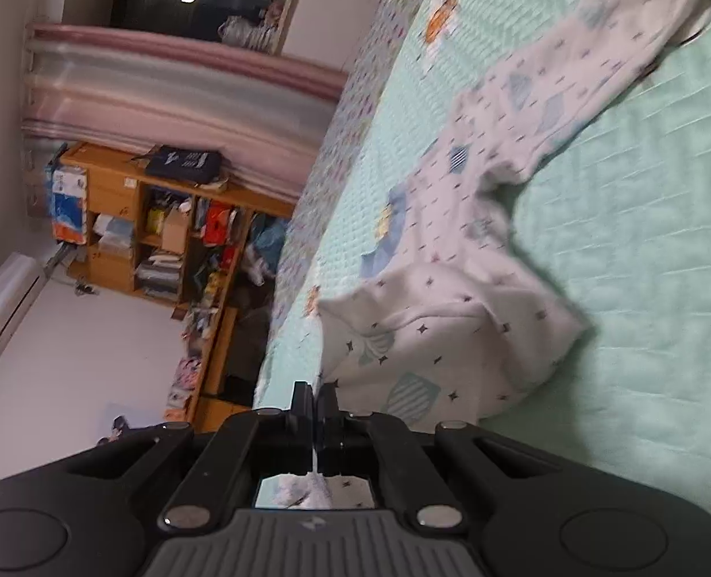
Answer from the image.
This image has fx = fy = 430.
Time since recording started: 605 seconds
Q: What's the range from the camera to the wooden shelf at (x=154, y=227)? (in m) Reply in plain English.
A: Close to 2.46 m.
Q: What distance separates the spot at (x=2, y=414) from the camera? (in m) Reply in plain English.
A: It's 1.66 m away.
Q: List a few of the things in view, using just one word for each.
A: Quilt, cloth, bookshelf, wall, gripper
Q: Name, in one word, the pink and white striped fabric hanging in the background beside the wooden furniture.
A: Curtain
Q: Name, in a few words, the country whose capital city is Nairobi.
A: Kenya
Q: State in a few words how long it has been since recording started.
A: 605 seconds
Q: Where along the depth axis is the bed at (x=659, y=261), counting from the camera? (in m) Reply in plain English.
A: Its depth is about 0.14 m.
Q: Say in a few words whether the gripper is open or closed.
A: It is closed
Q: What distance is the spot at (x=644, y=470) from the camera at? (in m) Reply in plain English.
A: It's roughly 0.12 m from the lens.
